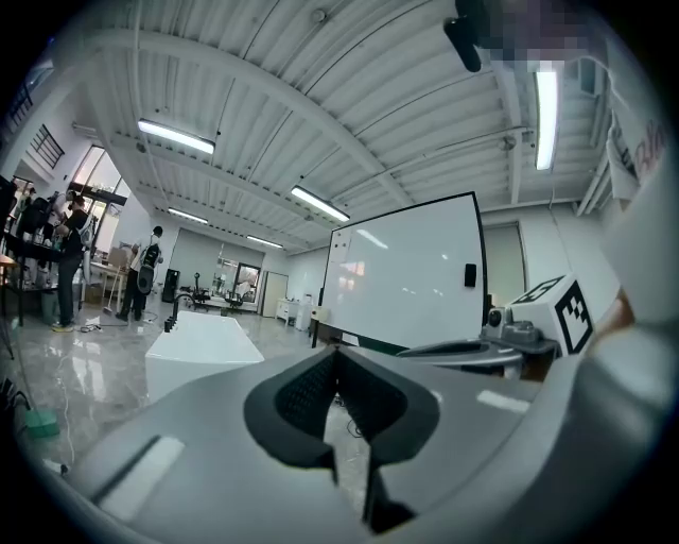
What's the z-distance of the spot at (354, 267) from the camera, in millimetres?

Roughly 1171 mm.

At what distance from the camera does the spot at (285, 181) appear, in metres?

It's roughly 2.383 m from the lens.

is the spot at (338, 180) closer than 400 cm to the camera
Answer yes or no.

yes

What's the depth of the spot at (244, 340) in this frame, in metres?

The spot at (244, 340) sits about 1.227 m away.

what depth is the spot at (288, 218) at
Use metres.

Close to 3.683 m.

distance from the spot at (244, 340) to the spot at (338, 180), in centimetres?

Just about 240.4 cm.

